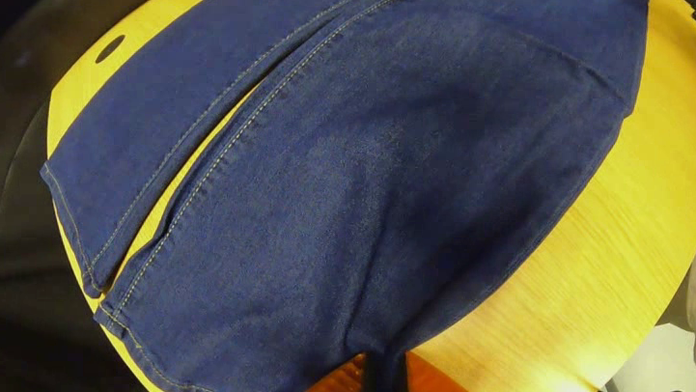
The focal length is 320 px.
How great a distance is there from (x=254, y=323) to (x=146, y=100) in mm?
201

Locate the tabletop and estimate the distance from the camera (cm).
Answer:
(623, 239), 12.1 cm

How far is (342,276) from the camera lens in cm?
14.0

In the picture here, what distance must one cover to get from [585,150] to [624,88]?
76 mm

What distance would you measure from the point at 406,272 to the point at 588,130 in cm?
13.7

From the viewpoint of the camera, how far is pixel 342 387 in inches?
3.80

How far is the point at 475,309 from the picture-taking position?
0.127 meters

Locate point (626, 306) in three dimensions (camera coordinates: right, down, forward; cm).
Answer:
(15.8, 6.6, 11.1)

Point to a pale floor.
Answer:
(643,366)

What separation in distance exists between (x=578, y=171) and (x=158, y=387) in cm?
29.9

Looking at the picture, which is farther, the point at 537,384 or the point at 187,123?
the point at 187,123

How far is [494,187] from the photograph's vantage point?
5.40 inches

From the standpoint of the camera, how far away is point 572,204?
12.9cm

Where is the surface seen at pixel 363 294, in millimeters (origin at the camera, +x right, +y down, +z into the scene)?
(7, 52, 137)

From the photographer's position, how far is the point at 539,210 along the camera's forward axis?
12.8cm

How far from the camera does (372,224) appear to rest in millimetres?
143

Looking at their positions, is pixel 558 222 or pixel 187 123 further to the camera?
pixel 187 123

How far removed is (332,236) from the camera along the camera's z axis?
0.475ft
